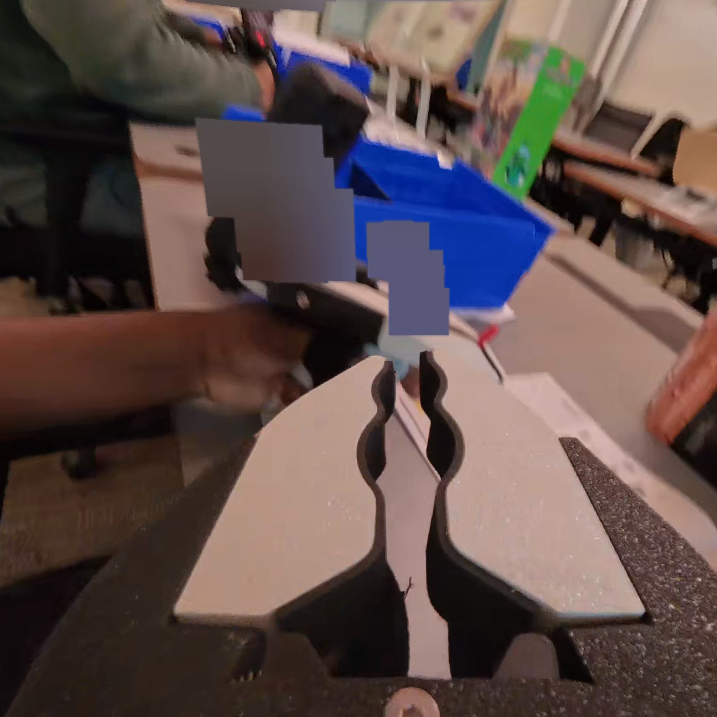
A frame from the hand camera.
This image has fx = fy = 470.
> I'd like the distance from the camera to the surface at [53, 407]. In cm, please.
26.7 centimetres
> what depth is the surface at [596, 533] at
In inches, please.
2.7 inches
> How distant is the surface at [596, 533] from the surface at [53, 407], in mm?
278 millimetres
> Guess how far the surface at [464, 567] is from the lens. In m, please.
0.065 metres
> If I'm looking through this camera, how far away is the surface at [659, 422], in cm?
37.3 centimetres
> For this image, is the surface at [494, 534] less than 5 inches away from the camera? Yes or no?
yes
